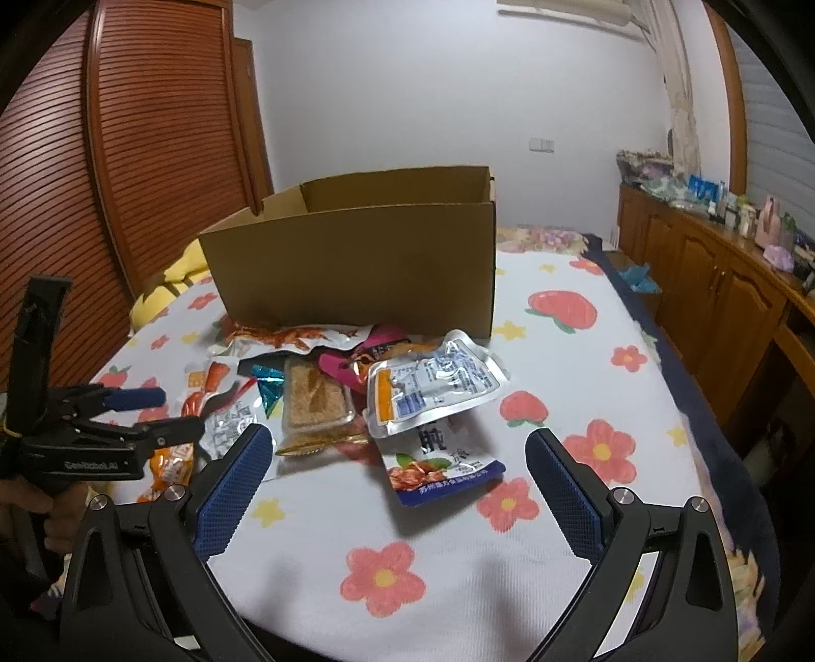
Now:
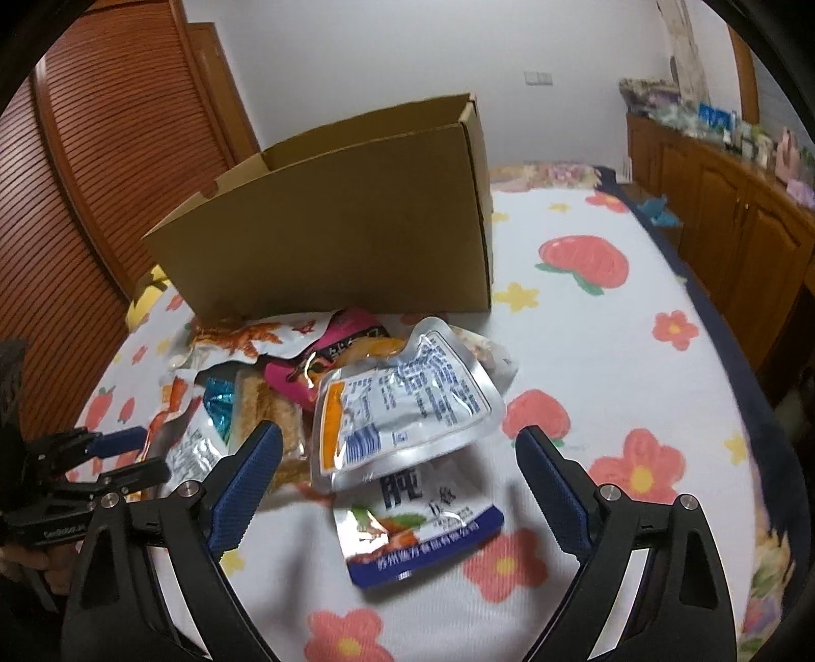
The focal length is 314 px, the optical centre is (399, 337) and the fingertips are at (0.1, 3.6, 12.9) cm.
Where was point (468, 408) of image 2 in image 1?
[484, 384]
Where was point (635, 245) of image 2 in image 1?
[605, 300]
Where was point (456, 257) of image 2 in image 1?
[472, 294]
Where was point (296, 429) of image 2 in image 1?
[346, 403]
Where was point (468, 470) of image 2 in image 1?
[477, 438]
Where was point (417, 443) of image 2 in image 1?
[450, 403]
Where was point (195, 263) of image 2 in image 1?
[239, 270]
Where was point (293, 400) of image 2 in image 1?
[343, 383]
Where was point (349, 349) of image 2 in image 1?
[388, 350]
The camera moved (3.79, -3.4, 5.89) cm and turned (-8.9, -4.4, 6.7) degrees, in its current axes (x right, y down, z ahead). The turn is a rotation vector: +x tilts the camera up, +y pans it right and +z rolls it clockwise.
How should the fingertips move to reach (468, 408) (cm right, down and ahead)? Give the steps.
Match in image 1: (484, 384)
Lens distortion: small
Without the rotation = (484, 384) rotated by (8.9, 4.4, -6.7) degrees = (512, 324)
Shift in y = 324 - 408 = -84 px
Pixels from centre = 324 - 337 = -13 px
Depth = (focal length * move down - pixels from centre * move ahead) / shift = (314 * (-3.4) - (-13) * 5.89) / (-84) = (-1067.6 - (-76.57)) / (-84) = -991.03 / (-84) = 11.8 cm
Right of the camera: about 2.7 cm
Down from the camera: about 2.8 cm
From the fingertips = (right, down, depth) - fingertips = (2.7, 2.8, 11.8) - (0.1, 3.6, 12.9) = (2.6, -0.8, -1.1) cm
Between the fingers? maybe
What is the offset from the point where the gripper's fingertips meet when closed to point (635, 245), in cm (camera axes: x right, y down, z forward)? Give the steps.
Match in image 1: (605, 300)
Lens distortion: too large to triangulate
Estimated depth: about 20.9 cm
Right of the camera: about 20.7 cm
Down from the camera: about -8.1 cm
From the fingertips = (right, down, depth) - fingertips = (20.7, -8.1, 20.9) - (0.1, 3.6, 12.9) = (20.6, -11.7, 8.0) cm
Between the fingers? no
